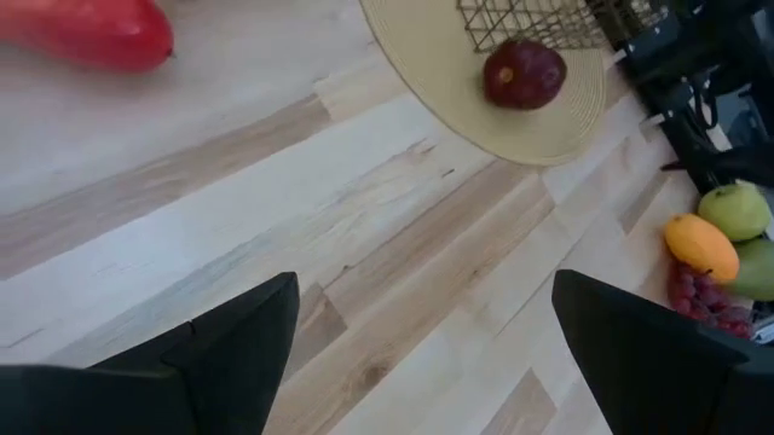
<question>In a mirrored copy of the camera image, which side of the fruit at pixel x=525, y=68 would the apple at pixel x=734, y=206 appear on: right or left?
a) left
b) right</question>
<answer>a</answer>
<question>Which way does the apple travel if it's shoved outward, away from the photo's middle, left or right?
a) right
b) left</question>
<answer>a</answer>
